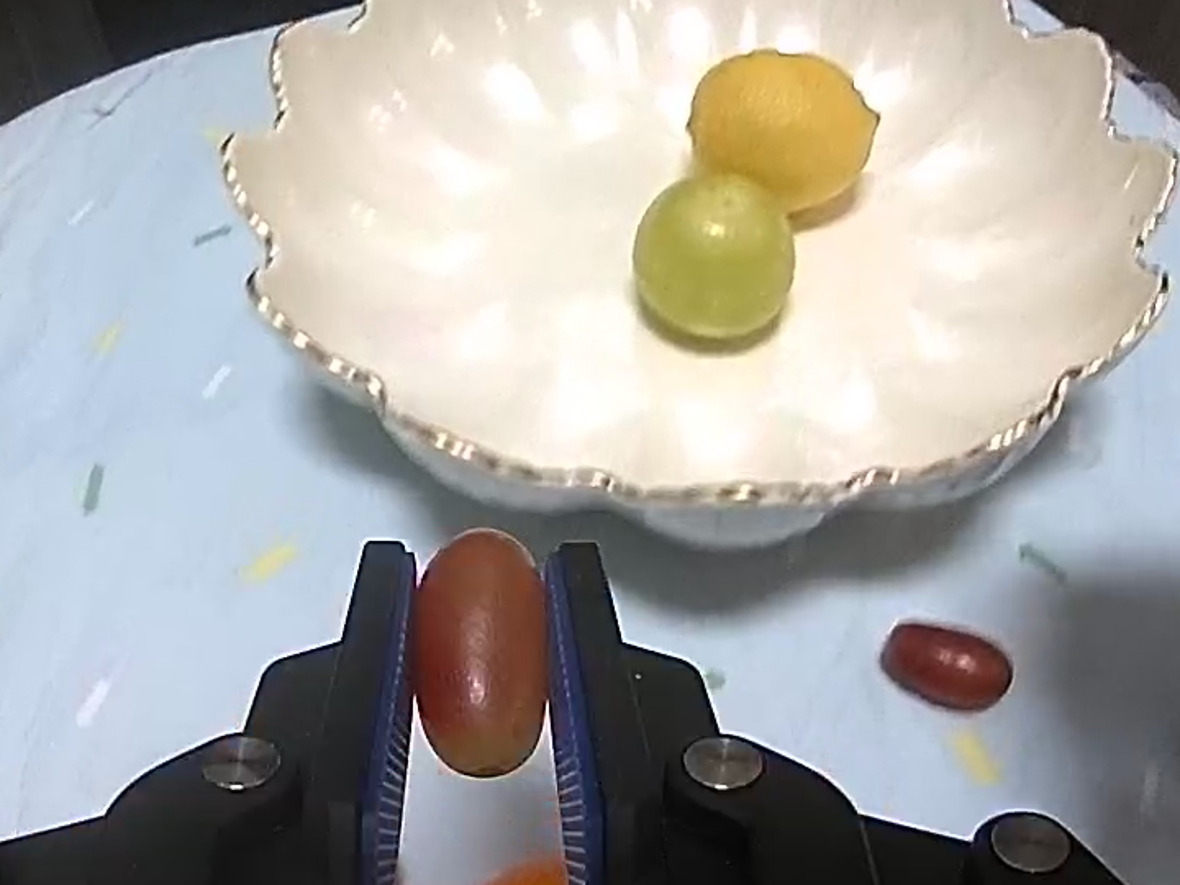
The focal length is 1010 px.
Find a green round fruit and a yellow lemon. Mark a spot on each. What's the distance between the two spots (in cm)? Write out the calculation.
Green round fruit: pixel (713, 241), depth ≈ 27.3 cm
Yellow lemon: pixel (785, 122), depth ≈ 29.5 cm
Gap in the image plane ≈ 4.9 cm
Depth gap = 29.5 - 27.3 = 2.2 cm
Distance = √(gap in the image plane² + depth gap²) = √(4.9² + 2.2²) = 5.4 cm
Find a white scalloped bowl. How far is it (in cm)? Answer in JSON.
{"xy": [458, 167], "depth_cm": 35.3}
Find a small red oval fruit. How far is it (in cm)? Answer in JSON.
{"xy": [941, 662], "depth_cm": 21.2}
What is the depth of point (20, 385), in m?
0.316
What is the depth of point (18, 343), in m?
0.330
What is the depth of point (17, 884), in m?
0.064
